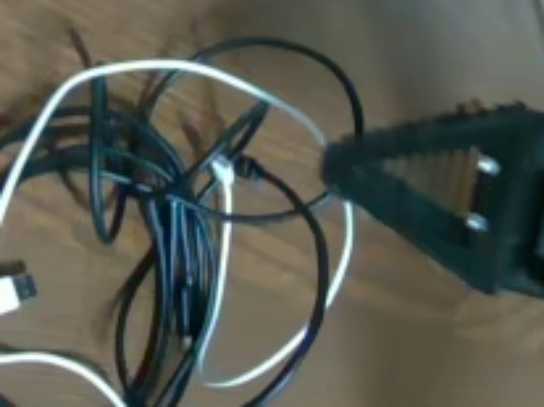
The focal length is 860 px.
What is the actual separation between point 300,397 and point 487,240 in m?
0.24

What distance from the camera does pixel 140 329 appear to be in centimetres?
42.4

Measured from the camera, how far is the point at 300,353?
0.51 metres

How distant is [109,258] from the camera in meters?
0.41

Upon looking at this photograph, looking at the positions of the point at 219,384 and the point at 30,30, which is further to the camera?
the point at 219,384

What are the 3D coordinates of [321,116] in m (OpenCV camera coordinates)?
(0.028, -0.054, 0.538)

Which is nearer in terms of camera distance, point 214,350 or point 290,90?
point 214,350

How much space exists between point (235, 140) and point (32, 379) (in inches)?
6.85

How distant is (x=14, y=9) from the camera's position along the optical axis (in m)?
0.37

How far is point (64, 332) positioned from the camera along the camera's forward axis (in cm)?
39.0

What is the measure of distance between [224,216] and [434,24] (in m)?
0.27

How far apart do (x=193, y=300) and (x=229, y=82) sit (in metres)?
0.12

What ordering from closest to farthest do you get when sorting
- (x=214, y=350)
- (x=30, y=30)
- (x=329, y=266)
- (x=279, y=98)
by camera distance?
(x=30, y=30) → (x=214, y=350) → (x=279, y=98) → (x=329, y=266)

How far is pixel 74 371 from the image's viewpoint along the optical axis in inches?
15.35

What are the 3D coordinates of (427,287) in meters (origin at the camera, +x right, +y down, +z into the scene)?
(0.104, 0.058, 0.630)

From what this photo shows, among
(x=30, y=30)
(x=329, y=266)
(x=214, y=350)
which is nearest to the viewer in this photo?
(x=30, y=30)

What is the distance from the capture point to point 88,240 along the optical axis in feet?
1.31

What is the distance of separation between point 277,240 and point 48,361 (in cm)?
16.9

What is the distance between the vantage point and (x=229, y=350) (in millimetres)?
476

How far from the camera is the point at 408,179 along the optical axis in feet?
1.12

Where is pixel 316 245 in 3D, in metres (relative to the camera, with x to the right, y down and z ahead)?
(0.024, 0.025, 0.526)

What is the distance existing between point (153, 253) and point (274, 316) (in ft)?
0.34
